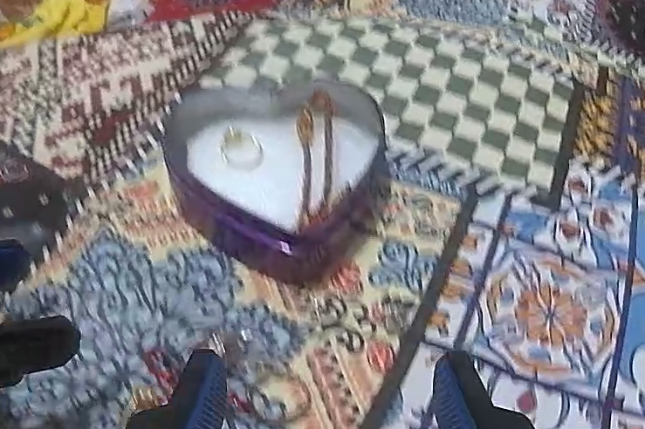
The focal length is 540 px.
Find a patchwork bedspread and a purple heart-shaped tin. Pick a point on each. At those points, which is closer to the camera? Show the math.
Patchwork bedspread: pixel (594, 217), depth ~ 24.1 cm
Purple heart-shaped tin: pixel (284, 252), depth ~ 20.7 cm
Compare the depths: 20.7 < 24.1
Closer: purple heart-shaped tin
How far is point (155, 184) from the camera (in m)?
0.25
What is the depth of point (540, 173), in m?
0.26
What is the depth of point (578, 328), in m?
0.20
